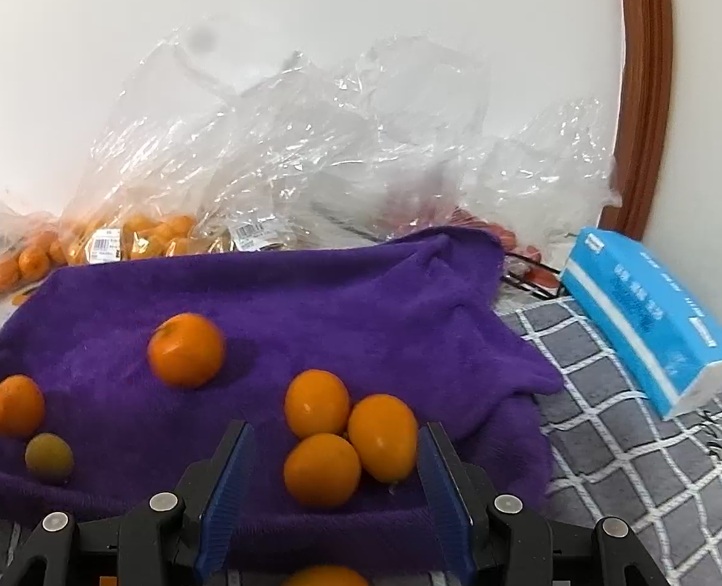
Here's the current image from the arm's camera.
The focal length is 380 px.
closer to camera: the yellow-green fruit at (49, 456) or the blue tissue pack at (650, 309)? Answer: yellow-green fruit
Could you check if the surface at (87, 471) is closer to the camera than 10 inches? Answer: yes
What's the depth of the surface at (508, 376) in this frame? (in inches) Just the number. Answer: 6.8
Roughly how far is the yellow-green fruit at (49, 456) from the blue tissue pack at (650, 309) in the actual scene? (in inches) Just the number. Answer: 14.4
So how far away from us is the surface at (79, 486) in this picture? (in inches) Just the number. Answer: 5.3
